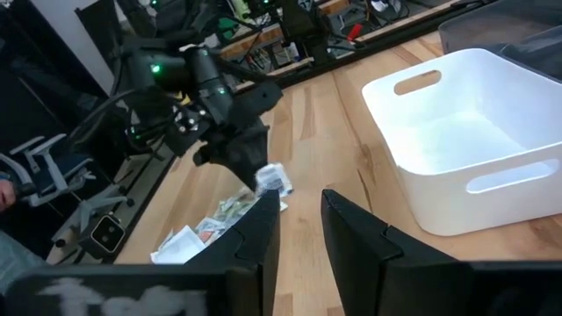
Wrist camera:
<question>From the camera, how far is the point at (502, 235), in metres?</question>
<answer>0.227m from the camera.</answer>
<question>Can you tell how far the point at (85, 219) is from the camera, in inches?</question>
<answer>It's roughly 92.8in from the lens.</answer>
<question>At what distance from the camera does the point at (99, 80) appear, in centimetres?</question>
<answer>The depth is 303.8cm.</answer>
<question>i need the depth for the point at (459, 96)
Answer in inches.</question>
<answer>Depth: 14.0in.</answer>
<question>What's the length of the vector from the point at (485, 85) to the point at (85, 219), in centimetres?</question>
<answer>Close to 281.7cm.</answer>
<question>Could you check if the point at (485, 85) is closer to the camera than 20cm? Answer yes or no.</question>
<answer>no</answer>
